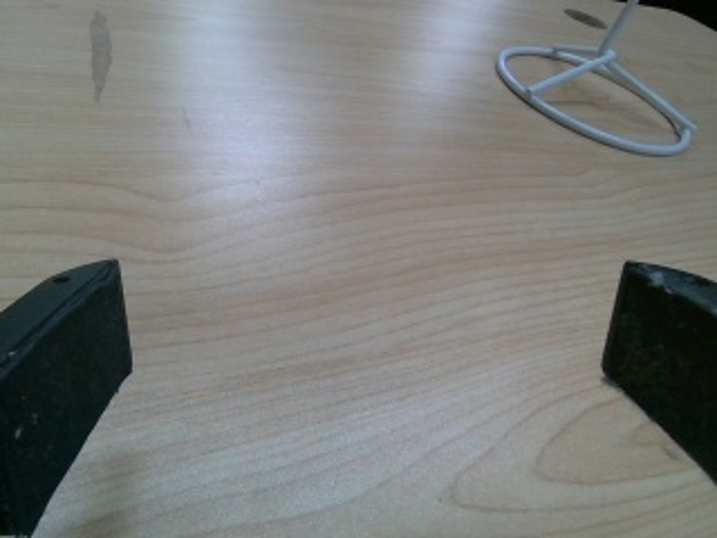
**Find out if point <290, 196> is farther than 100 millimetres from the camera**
Yes.

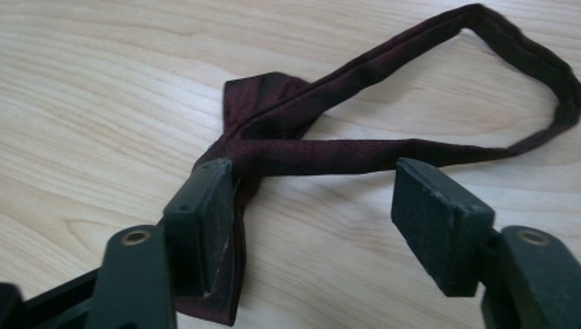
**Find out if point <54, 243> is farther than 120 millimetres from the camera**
Yes.

